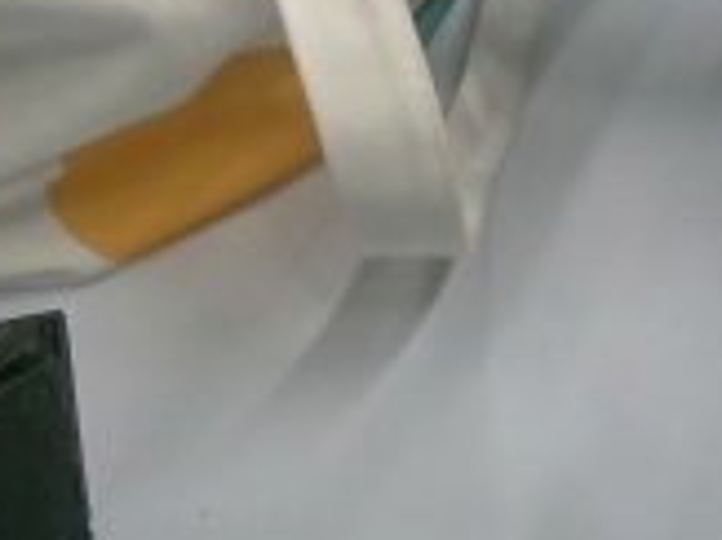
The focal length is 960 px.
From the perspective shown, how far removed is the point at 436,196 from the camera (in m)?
0.192

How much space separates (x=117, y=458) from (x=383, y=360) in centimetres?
6.8

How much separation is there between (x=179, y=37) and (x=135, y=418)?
88mm

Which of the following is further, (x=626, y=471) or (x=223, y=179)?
(x=223, y=179)

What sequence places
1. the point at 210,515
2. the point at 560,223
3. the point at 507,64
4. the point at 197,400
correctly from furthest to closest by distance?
the point at 507,64
the point at 560,223
the point at 197,400
the point at 210,515

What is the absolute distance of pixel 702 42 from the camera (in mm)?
359

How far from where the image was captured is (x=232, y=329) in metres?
0.251

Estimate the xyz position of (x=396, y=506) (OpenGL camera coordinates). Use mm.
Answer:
(8, -54, -216)

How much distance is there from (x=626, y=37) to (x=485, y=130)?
9.2cm

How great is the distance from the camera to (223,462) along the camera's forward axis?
22.3cm

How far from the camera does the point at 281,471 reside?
222 millimetres

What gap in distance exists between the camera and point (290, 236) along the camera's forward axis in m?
0.274

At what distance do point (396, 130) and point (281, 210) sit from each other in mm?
102

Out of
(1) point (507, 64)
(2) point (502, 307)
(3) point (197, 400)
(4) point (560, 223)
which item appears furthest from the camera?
(1) point (507, 64)

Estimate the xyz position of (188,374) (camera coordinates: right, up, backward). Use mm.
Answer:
(-42, -26, -240)

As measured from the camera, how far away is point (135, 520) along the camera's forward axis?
8.33 inches

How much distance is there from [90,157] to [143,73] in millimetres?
34

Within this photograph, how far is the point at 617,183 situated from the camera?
29.8cm

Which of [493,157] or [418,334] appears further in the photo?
[493,157]

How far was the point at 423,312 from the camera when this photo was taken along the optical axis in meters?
0.257

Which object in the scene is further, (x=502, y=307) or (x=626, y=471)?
(x=502, y=307)

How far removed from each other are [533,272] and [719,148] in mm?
93

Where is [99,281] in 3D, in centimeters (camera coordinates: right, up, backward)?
(-6.8, -0.3, -26.0)
